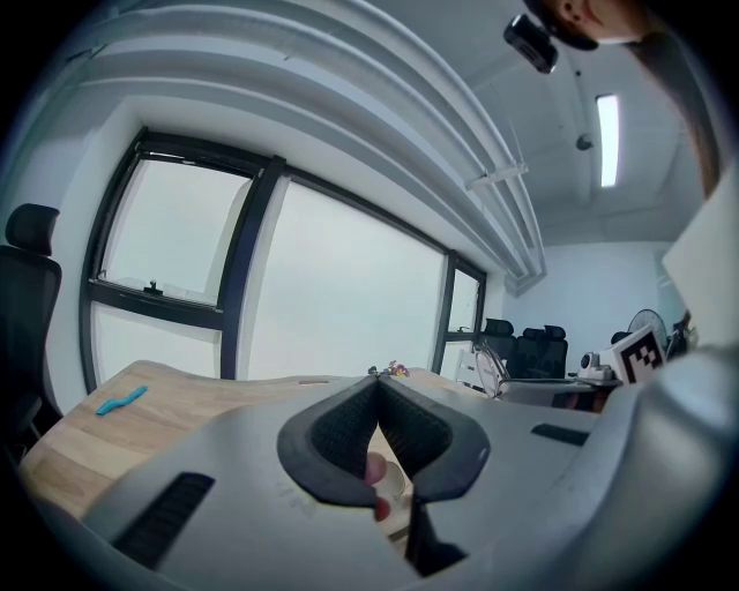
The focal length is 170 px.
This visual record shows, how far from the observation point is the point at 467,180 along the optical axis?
94.9 centimetres

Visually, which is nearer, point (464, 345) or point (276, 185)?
point (276, 185)

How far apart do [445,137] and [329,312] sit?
119.1cm

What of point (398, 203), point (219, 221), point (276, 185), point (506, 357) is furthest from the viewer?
point (506, 357)

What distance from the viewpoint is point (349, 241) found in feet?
3.68

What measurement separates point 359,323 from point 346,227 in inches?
25.74

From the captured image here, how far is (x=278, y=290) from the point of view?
2.949ft

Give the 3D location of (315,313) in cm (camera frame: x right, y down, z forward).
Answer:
(-33.5, 12.1, 101.8)

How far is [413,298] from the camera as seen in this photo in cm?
146.3

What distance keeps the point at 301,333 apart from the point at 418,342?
3.359 ft

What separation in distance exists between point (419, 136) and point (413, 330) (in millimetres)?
1399

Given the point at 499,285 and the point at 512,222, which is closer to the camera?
the point at 512,222

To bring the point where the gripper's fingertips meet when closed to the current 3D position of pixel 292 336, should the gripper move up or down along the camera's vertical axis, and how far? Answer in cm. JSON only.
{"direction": "down", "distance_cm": 19.8}

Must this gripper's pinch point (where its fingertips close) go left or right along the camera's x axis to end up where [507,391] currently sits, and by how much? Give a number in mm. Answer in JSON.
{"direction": "right", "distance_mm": 142}

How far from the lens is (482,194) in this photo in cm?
102.4

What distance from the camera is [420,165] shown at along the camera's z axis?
964 millimetres

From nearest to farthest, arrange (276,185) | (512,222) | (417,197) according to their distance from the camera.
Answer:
(276,185) → (417,197) → (512,222)

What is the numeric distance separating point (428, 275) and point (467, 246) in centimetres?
46.3

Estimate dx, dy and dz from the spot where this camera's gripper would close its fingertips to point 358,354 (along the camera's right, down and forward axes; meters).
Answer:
(-0.099, 0.382, 1.077)

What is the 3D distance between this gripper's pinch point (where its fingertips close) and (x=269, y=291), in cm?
95.1

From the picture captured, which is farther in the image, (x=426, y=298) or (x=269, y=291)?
(x=426, y=298)

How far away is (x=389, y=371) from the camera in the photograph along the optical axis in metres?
0.57

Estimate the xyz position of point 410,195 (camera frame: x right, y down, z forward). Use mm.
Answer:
(238, -598, 969)

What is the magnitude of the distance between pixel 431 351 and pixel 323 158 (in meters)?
1.74

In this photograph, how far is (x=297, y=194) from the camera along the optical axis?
918 millimetres

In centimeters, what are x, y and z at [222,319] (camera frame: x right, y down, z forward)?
(-69.5, 12.1, 66.3)

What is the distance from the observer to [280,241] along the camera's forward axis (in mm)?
888
